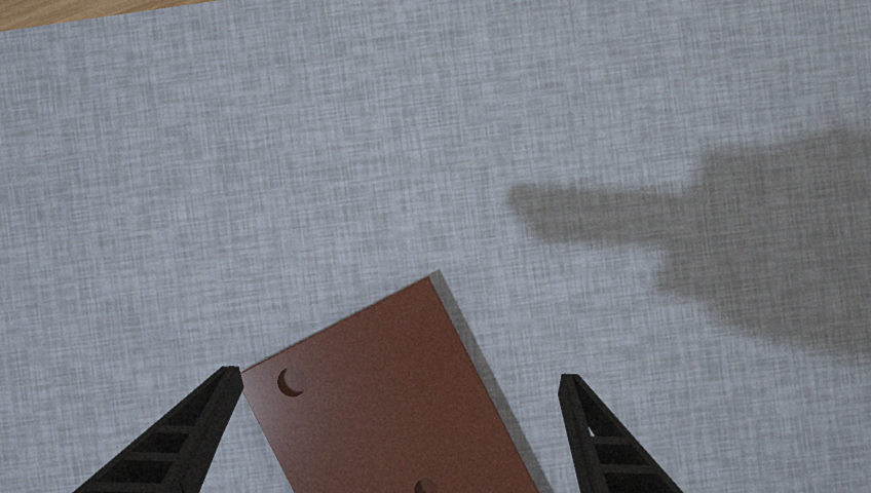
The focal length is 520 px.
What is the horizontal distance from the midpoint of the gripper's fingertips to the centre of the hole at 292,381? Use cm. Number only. 6.8
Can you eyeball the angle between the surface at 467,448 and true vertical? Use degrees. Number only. 90
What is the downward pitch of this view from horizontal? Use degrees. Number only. 89
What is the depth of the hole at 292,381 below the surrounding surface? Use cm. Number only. 0.4
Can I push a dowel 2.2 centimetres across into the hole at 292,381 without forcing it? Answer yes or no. No
